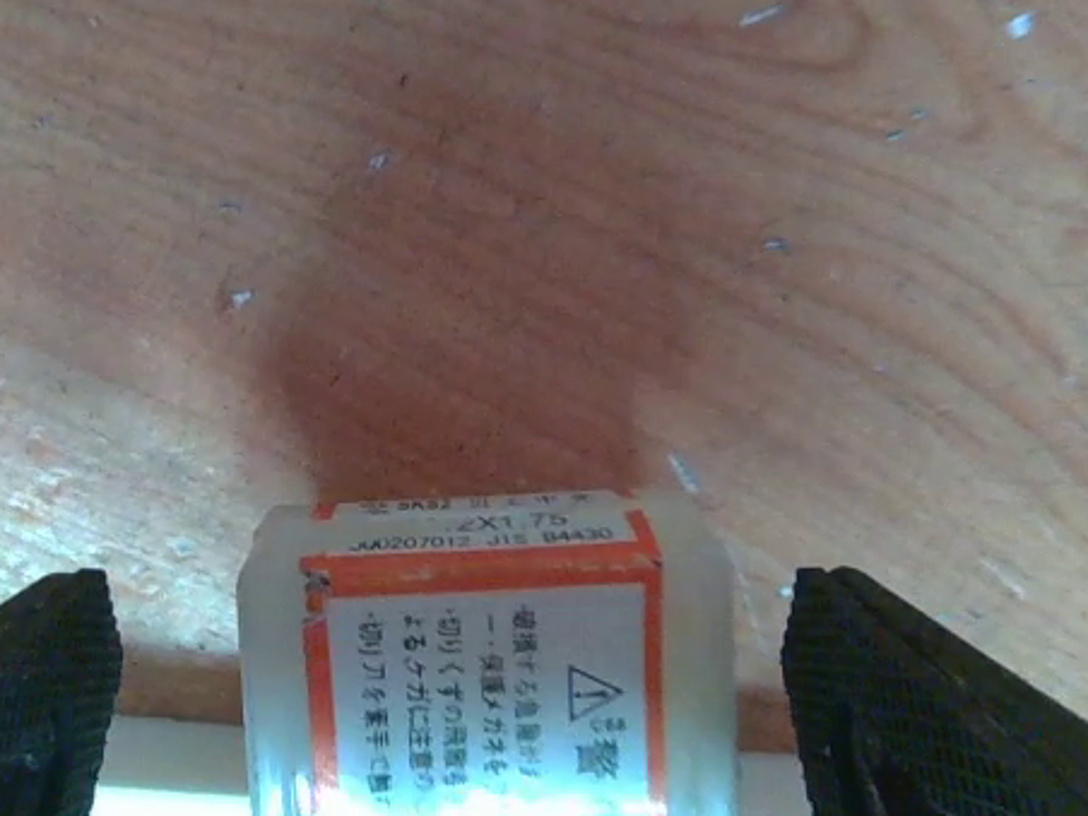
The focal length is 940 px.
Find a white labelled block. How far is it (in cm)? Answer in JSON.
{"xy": [475, 660], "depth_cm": 8.9}
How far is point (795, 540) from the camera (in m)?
0.123
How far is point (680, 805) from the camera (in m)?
0.091
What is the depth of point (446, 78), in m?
0.117
